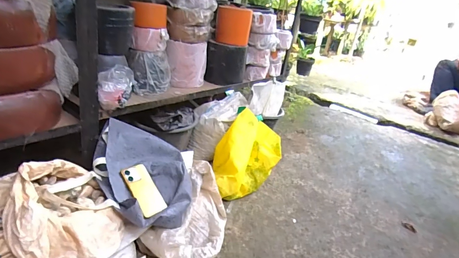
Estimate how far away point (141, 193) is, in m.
0.89
